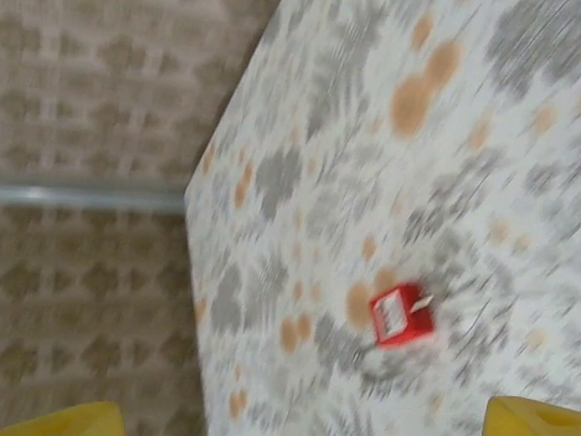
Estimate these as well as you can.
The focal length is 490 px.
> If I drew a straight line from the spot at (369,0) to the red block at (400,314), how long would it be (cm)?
28
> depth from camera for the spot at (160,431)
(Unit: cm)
84
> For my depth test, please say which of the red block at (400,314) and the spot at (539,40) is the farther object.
red block at (400,314)
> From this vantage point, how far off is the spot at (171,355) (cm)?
91
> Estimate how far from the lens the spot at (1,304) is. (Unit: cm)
83
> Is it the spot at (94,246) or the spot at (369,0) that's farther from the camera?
spot at (94,246)
